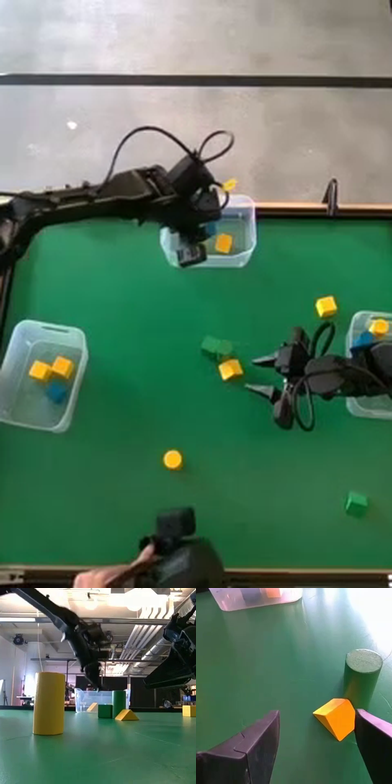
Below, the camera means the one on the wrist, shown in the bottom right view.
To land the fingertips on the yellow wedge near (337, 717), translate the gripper 23 mm right, 30 mm down and 51 mm forward.
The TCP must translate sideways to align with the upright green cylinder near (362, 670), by 38 mm right.
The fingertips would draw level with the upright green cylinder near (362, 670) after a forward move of 43 mm.
